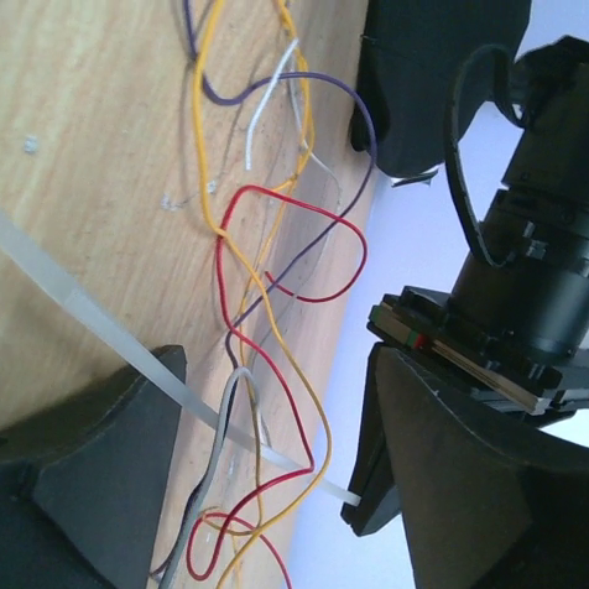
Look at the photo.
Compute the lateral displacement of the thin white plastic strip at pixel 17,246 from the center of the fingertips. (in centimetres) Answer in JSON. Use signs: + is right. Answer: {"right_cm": -4.3}
